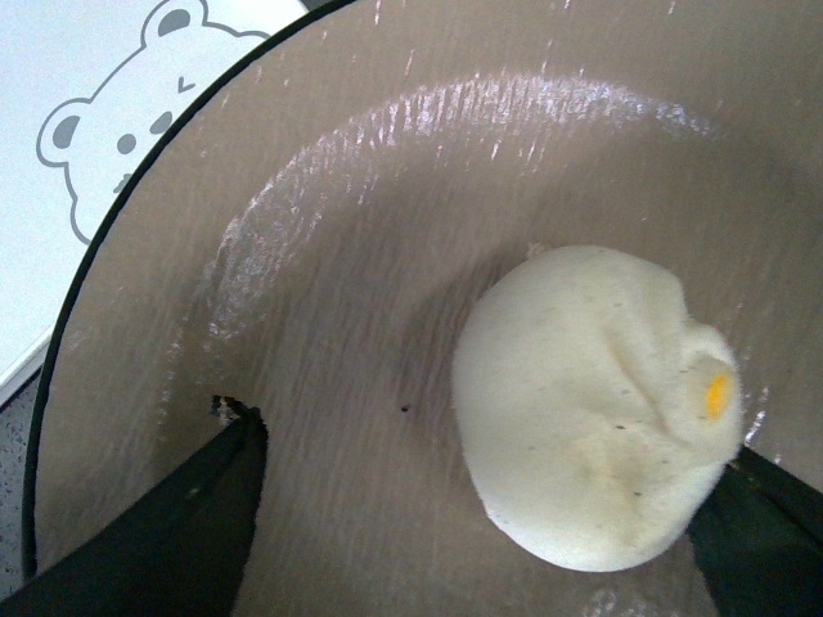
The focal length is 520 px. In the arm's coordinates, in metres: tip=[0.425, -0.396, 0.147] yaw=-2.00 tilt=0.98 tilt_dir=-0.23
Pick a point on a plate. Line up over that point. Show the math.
Plate: at (320, 257)
Spot straight below the gripper: (455, 423)
Gap right in the image ≈ -0.042 m
Gap up in the image ≈ 0.053 m
Image right, in the arm's axes = (cos(yaw), sin(yaw)) = (cos(-2.00), sin(-2.00)) = (-0.416, -0.909)
Image up, in the arm's axes = (-sin(yaw), cos(yaw)) = (0.909, -0.416)
Move = gap right * image right + gap up * image up = -0.042 * (-0.416, -0.909) + 0.053 * (0.909, -0.416) = (0.066, 0.016) m
Target = tip + move = (0.425, -0.396) + (0.066, 0.016) = (0.491, -0.380) m
Length of the move = sqrt(0.066^2 + 0.016^2) = 0.068 m
Already lined up (within 0.02 m)? 0.068 >= 0.02, so no
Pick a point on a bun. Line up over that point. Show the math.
Bun: at (593, 405)
Spot straight below the gripper: (455, 423)
Gap right in the image ≈ 0.025 m
Gap up in the image ≈ -0.003 m
Image right, in the arm's axes = (cos(yaw), sin(yaw)) = (cos(-2.00), sin(-2.00)) = (-0.416, -0.909)
Image up, in the arm's axes = (-sin(yaw), cos(yaw)) = (0.909, -0.416)
Move = gap right * image right + gap up * image up = 0.025 * (-0.416, -0.909) + (-0.003) * (0.909, -0.416) = (-0.013, -0.021) m
Target = tip + move = (0.425, -0.396) + (-0.013, -0.021) = (0.412, -0.417) m
Length of the move = sqrt((-0.013)^2 + (-0.021)^2) = 0.025 m
Already lined up (within 0.02 m)? 0.025 >= 0.02, so no
